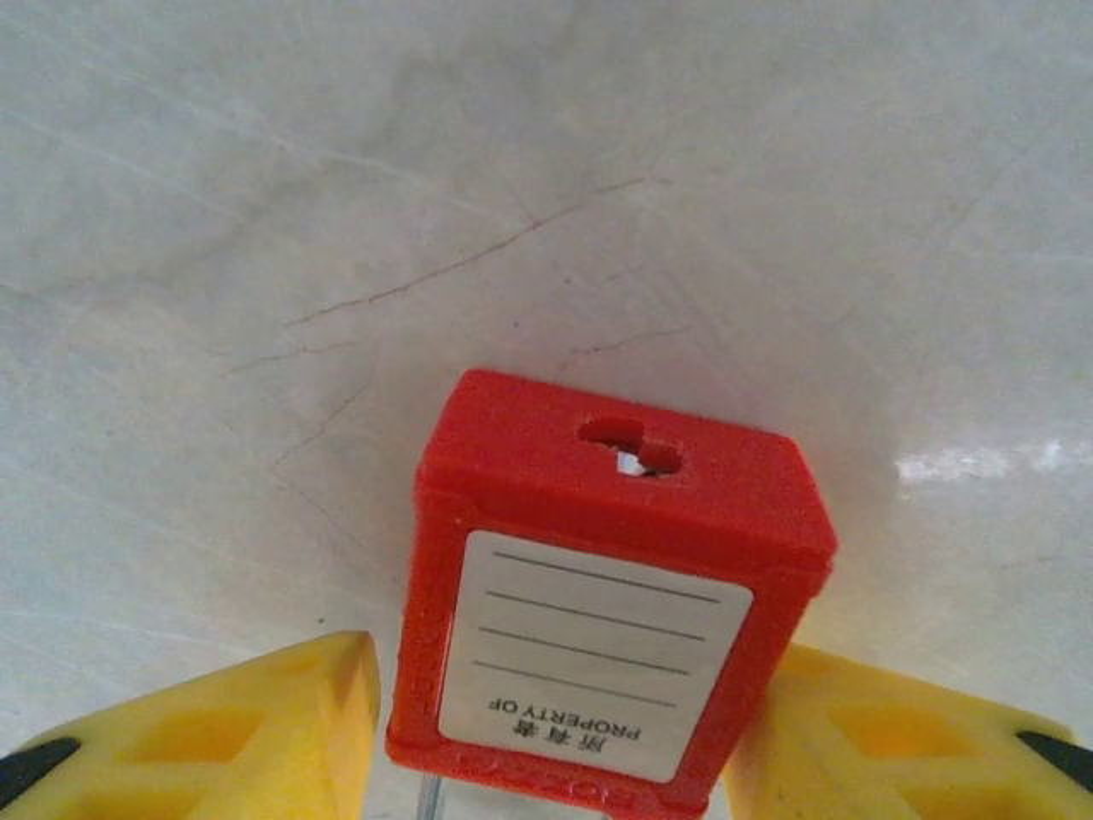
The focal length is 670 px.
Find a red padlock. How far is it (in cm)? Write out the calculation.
Position in the image: (624, 559)
Edges: (413, 564), (785, 645)
Apparent span = √((785 − 413)² + (645 − 564)²) = 381 px
Physical span ≈ 3.8 cm
Depth = focal length × physical span ÷ apparent span = 670 × 3.8 ÷ 381 = 6.7 cm
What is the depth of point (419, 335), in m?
0.075
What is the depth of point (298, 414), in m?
0.082
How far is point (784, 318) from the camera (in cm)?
7.0
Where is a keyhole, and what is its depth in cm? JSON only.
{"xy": [642, 460], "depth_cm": 7.2}
